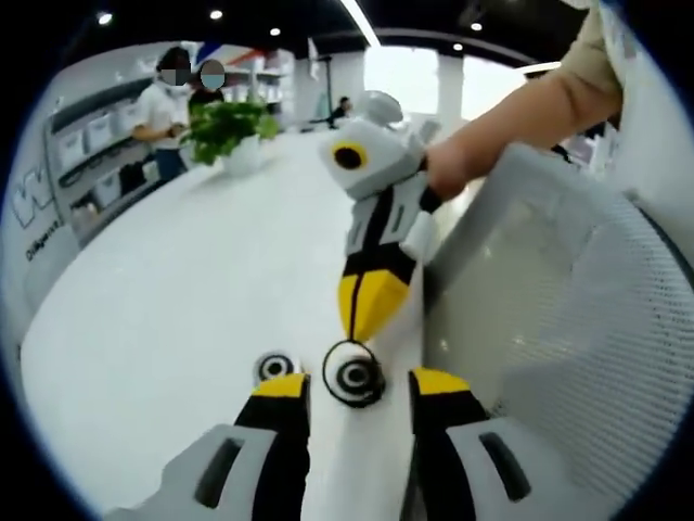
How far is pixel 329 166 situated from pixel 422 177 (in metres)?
0.078

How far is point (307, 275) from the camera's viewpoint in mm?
286

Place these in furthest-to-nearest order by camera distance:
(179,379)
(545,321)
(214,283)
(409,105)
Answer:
(409,105) > (214,283) > (179,379) > (545,321)

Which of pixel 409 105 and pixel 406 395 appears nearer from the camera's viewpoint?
pixel 406 395

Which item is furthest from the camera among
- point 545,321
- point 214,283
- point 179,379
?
point 214,283

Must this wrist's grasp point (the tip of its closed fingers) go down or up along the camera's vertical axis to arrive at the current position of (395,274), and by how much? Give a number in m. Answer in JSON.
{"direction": "up", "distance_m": 0.055}

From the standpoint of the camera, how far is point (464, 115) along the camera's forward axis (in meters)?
3.165

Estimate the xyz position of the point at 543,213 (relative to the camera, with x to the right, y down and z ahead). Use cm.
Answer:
(17.3, -5.0, 15.4)

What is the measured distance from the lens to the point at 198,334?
0.211 metres

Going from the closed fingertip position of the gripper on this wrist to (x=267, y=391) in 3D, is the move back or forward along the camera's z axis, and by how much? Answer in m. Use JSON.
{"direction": "back", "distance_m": 0.030}

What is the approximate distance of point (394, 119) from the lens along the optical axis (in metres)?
0.154

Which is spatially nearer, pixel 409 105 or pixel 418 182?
pixel 418 182

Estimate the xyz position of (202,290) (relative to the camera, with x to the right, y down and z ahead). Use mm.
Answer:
(-207, 31, 265)

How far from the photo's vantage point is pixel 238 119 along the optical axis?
543mm

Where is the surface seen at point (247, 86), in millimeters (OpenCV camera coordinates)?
(-1420, -2426, 2132)

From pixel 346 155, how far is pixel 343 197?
31.3 cm

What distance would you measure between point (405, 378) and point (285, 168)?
0.721 meters

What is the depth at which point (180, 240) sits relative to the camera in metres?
0.376

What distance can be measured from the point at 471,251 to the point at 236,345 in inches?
10.85

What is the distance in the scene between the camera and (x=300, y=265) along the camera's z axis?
301 millimetres

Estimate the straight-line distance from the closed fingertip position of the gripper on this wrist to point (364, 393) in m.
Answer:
0.053

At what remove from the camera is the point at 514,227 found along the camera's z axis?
188 mm

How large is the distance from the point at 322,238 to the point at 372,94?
23.2 centimetres

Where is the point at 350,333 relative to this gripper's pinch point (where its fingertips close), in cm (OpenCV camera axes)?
(-0.6, -1.4, 3.5)

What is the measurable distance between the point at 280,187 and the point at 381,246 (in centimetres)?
47.9

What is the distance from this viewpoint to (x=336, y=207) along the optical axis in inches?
16.98
